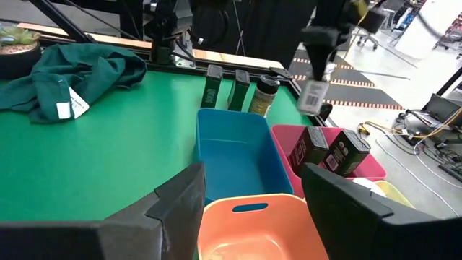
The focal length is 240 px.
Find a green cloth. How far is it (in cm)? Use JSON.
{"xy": [68, 83], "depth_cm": 42.0}
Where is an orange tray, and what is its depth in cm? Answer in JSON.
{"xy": [254, 229], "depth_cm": 31.7}
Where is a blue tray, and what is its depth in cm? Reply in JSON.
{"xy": [237, 164], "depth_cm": 42.5}
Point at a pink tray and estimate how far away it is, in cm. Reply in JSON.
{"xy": [287, 143], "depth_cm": 45.7}
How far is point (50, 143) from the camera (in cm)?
35.8
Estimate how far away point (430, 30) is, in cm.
436.3
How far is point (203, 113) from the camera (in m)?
0.414
